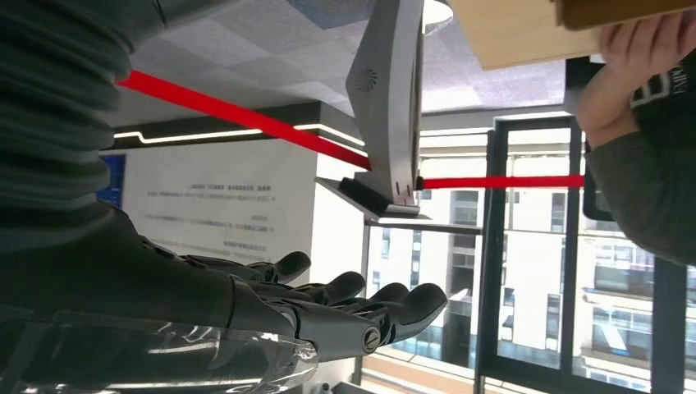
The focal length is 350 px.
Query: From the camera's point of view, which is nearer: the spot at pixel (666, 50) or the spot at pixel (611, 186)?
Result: The spot at pixel (666, 50)
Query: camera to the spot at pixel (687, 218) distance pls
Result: 68.3 cm
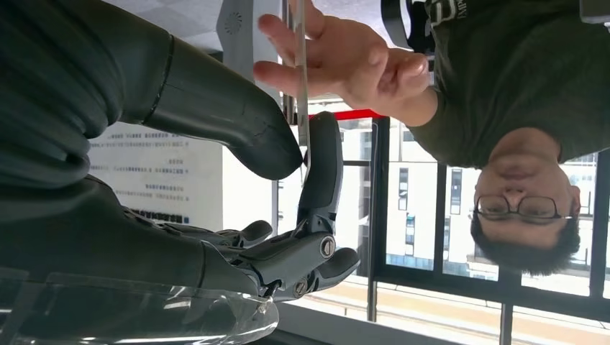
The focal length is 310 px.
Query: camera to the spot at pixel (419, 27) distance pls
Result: 112.9 cm
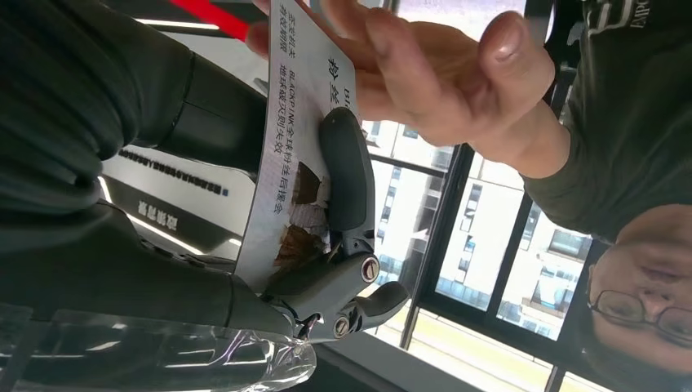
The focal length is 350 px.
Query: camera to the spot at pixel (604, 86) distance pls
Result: 63.9 cm
